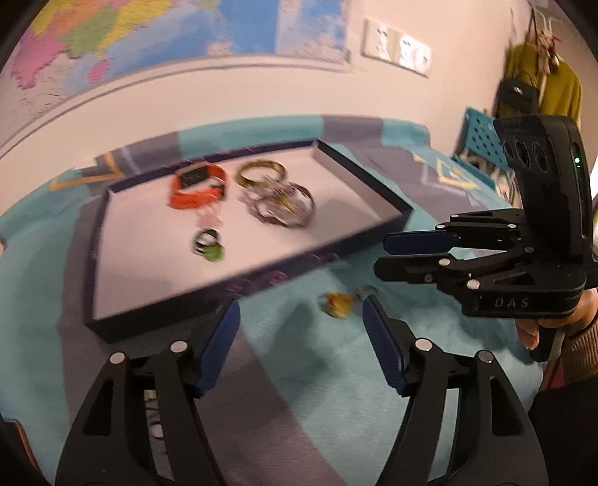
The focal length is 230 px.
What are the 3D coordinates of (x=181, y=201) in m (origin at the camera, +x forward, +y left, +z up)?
(0.212, 0.124, 0.041)

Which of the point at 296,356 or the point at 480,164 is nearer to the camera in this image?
the point at 296,356

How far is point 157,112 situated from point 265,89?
176 mm

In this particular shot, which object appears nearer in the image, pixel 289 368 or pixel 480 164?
pixel 289 368

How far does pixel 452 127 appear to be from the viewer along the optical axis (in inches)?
24.39

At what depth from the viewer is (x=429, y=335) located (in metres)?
0.15

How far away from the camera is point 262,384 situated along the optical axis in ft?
0.39

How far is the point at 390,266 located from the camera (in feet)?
0.47

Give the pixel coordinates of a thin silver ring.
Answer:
[364, 292]

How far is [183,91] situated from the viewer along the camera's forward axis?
0.822ft

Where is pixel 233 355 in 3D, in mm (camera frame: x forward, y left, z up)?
(129, 43, -73)

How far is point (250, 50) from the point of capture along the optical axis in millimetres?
253

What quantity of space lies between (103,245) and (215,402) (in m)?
0.18

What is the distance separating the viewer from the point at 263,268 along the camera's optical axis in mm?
146

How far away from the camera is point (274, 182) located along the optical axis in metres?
0.24

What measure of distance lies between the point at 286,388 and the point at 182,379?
8.1cm

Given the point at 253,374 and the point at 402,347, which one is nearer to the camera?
the point at 402,347

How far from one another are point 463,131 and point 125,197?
1.04 meters
